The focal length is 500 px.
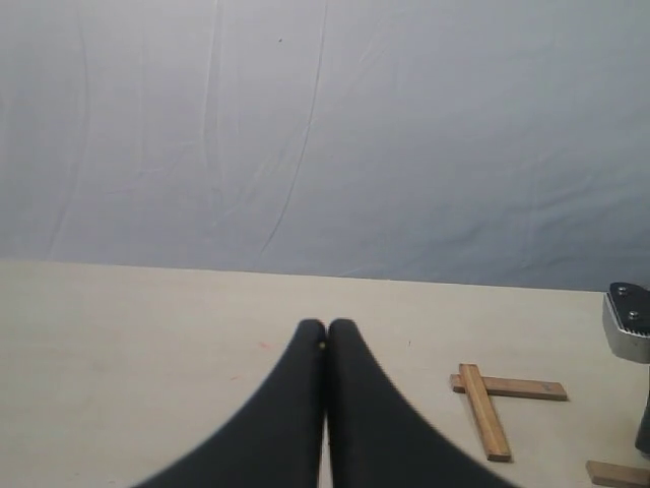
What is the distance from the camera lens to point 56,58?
74.9 centimetres

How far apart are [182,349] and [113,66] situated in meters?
0.468

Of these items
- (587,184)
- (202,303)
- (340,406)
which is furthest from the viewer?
(587,184)

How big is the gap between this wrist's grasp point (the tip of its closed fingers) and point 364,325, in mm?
481

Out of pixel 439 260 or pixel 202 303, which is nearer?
pixel 202 303

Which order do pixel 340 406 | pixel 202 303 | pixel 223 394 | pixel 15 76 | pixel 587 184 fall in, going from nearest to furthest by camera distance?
pixel 340 406, pixel 223 394, pixel 202 303, pixel 15 76, pixel 587 184

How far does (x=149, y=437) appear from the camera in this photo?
40.7 centimetres

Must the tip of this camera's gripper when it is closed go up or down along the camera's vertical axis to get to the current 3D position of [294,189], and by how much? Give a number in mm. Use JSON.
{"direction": "up", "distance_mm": 84}

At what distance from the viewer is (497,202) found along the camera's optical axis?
0.831 meters

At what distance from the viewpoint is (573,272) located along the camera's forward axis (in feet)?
2.878

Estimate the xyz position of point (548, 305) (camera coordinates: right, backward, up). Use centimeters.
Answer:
(30.4, -67.8, -11.3)

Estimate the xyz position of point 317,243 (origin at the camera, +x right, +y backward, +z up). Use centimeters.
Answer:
(-1.0, -83.0, -3.7)

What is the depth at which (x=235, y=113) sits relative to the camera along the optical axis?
78.3cm

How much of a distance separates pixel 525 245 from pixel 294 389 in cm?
84.7

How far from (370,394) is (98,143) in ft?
2.596

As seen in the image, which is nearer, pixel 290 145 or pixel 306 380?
pixel 306 380

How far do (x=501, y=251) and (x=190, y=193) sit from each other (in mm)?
527

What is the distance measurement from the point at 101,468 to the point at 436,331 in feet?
1.217

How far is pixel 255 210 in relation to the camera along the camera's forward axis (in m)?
0.812

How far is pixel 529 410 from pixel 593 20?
1.946ft

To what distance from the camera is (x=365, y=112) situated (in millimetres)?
785

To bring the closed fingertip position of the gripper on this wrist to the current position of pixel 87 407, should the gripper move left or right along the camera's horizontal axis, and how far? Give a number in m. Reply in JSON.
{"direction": "left", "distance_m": 0.204}

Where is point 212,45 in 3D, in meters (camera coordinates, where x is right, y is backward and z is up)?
(-0.167, -0.762, 0.267)

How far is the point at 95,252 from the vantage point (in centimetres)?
79.7

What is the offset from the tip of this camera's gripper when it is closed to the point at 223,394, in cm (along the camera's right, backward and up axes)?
(-9.3, -34.1, -12.7)

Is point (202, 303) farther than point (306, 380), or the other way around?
point (202, 303)

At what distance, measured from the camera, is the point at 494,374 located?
521 millimetres
